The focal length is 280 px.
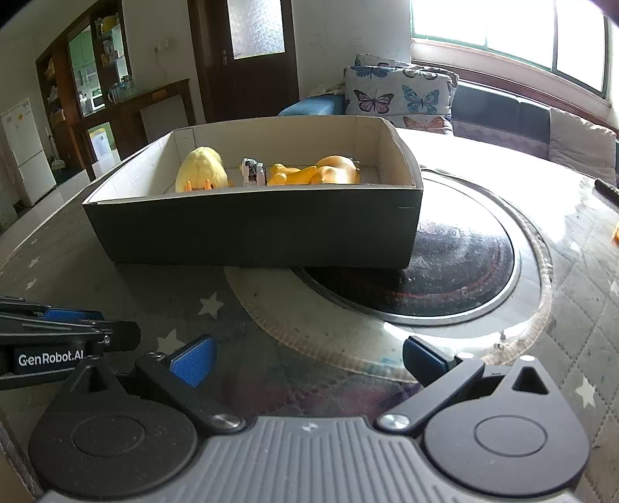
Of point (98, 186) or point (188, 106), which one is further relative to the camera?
point (188, 106)

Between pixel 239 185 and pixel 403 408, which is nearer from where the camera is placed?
pixel 403 408

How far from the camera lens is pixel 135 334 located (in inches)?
6.05

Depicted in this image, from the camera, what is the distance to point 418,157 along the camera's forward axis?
15.04 inches

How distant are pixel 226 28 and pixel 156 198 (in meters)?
2.543

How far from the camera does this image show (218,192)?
0.174m

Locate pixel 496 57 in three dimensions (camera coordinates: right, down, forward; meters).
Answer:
(1.497, -1.672, 1.453)

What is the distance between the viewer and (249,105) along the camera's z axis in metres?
2.082

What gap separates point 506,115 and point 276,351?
6.246 ft

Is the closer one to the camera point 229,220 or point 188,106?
point 229,220

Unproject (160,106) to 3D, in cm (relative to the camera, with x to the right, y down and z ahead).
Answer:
(-135.1, -146.6, 208.6)

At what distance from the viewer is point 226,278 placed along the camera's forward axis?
21.6 cm

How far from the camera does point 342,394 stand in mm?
144

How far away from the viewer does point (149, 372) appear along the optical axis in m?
0.071

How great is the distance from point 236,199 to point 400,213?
105mm

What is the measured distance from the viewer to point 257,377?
0.507 feet

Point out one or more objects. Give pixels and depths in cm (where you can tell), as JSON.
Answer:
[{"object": "small orange scrap", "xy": [615, 236]}, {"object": "dark bar", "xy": [607, 189]}, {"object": "round black plate", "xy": [445, 271], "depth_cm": 21.1}]

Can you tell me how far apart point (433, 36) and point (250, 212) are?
8.555 feet
